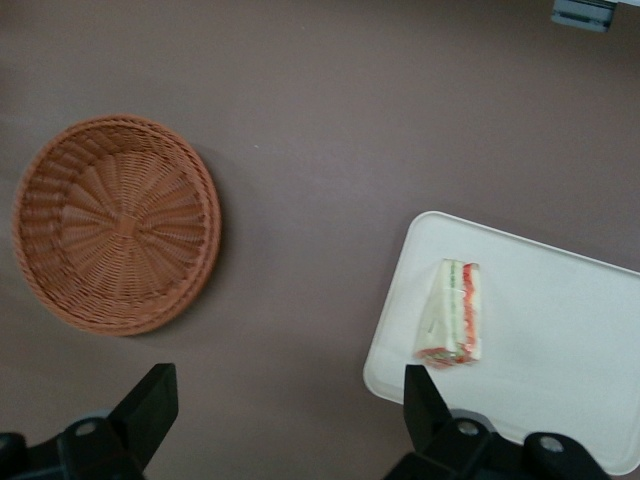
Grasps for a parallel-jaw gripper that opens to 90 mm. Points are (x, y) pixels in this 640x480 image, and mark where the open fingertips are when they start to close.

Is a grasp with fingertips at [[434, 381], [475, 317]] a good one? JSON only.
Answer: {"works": false, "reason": "slips"}

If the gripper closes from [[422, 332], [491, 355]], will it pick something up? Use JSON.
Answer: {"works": true}

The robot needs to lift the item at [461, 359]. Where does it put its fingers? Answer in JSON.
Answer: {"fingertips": [[420, 326], [494, 336]]}

